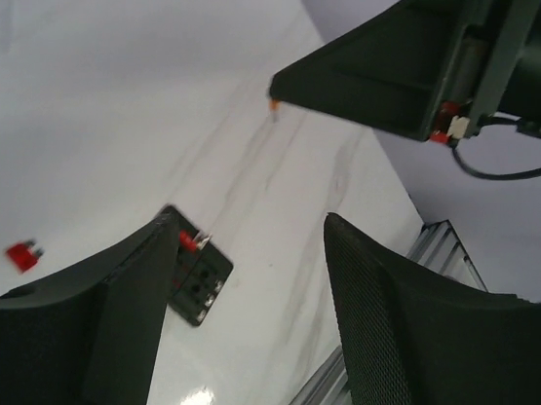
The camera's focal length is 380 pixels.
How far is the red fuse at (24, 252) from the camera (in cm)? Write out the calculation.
True span ≈ 1.9 cm
Edge pixels: (16, 243), (35, 264)
Span in pixels = sqrt((35 - 16)^2 + (264 - 243)^2) = 28 px
Distance from the camera = focal length * true span / span in pixels = 380 * 1.9 / 28 = 25.8 cm
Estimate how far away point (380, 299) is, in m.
0.07
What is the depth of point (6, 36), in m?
0.31
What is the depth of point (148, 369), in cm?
11.6
